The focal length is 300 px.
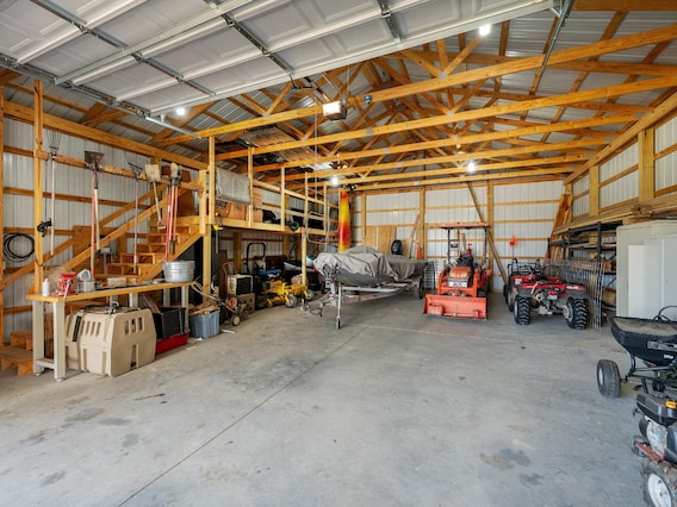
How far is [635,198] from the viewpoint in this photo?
6.70m

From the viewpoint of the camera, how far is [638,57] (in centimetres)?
488

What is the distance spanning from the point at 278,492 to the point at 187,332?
168 inches

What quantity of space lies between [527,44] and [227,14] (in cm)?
570

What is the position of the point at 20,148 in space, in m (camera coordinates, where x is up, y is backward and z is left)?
(1.92, -5.58, 5.78)

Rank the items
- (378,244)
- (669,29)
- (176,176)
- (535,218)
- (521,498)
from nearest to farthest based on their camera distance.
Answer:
(521,498) → (669,29) → (176,176) → (535,218) → (378,244)

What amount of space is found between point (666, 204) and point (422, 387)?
5.22 meters

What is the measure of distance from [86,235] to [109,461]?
5516mm

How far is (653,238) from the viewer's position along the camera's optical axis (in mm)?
4325

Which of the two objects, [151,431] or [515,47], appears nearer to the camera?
[151,431]

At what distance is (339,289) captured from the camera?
6645 millimetres

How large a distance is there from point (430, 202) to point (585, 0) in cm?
981

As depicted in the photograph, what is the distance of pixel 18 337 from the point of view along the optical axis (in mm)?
4860

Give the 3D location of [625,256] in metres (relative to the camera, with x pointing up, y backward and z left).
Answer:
(-0.05, -5.32, -5.15)

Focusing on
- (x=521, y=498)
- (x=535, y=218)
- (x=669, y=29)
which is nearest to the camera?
(x=521, y=498)

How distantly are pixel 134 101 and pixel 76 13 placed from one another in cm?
163

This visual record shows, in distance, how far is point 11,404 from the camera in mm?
3338

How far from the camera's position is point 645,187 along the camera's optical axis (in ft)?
19.9

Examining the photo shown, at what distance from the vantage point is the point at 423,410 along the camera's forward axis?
3122 mm

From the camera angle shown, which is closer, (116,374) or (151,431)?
(151,431)

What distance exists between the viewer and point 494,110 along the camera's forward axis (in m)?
5.57

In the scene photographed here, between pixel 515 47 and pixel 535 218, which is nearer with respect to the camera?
pixel 515 47

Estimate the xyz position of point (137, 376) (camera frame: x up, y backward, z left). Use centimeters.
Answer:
(-165, -406, 267)
